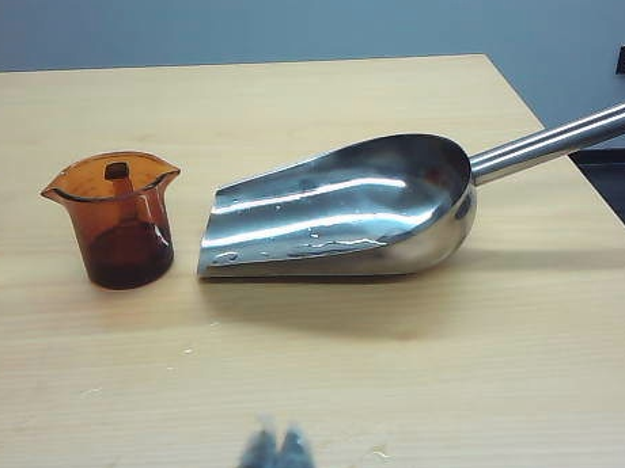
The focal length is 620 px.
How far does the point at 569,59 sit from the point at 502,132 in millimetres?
1512

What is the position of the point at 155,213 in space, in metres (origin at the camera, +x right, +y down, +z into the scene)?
(-0.087, -0.012, 0.349)

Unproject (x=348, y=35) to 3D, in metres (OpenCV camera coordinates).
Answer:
(0.102, -0.565, 1.732)

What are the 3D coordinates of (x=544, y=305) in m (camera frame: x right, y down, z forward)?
(0.125, 0.039, 0.332)

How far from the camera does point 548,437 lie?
0.263 meters

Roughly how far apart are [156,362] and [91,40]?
162.2cm

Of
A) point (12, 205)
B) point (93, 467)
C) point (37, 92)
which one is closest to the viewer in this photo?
point (93, 467)

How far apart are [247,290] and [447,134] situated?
0.824 feet

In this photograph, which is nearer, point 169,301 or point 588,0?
point 169,301

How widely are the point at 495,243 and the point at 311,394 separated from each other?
0.533ft

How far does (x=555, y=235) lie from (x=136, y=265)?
0.255m

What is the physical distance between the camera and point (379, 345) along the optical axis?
31.3 centimetres

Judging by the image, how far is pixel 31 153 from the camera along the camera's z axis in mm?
514

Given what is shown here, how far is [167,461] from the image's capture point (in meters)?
0.263

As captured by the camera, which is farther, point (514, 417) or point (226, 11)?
point (226, 11)

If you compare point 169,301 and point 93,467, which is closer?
point 93,467

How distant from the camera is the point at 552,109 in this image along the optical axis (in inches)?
75.42

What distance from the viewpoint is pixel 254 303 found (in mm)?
345

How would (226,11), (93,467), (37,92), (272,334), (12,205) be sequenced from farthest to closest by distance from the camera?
1. (226,11)
2. (37,92)
3. (12,205)
4. (272,334)
5. (93,467)

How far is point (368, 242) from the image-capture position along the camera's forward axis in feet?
1.098

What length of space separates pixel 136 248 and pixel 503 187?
25.5 cm

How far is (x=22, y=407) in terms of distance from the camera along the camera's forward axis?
0.956 ft

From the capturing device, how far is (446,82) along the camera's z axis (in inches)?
24.40
